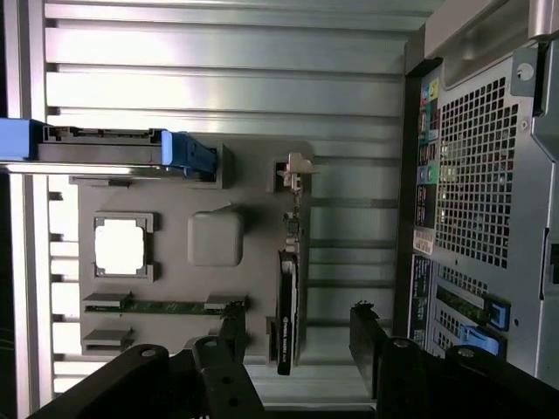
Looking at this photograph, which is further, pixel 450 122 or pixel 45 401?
pixel 45 401

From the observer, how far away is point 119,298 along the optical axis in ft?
1.010

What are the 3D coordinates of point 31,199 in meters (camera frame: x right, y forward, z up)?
(-0.236, 0.324, 0.014)

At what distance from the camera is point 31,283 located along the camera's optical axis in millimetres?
329

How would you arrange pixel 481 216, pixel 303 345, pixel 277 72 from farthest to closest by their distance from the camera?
pixel 303 345, pixel 277 72, pixel 481 216

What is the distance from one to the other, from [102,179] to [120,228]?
1.96 inches

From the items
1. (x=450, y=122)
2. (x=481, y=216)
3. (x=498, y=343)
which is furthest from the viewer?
(x=450, y=122)

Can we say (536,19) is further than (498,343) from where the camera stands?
No

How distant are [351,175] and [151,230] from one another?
0.627 ft

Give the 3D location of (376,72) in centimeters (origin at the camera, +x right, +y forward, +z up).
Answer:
(9.1, 31.7, 13.1)

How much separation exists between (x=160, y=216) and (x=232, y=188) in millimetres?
72

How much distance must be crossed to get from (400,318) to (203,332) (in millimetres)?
187

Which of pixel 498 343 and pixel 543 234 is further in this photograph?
pixel 498 343

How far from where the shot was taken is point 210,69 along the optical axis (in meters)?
0.317

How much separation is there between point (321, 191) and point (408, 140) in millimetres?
90

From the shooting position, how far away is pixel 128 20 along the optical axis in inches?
12.36

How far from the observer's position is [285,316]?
254 mm

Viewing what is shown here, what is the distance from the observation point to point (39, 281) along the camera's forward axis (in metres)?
0.330

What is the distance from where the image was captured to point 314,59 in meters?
0.316

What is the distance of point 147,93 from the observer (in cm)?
31.9

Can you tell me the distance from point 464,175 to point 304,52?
179 mm

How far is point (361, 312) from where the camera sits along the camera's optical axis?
14.2 centimetres

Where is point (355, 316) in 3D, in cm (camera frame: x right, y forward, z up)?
(3.2, 14.0, -4.2)
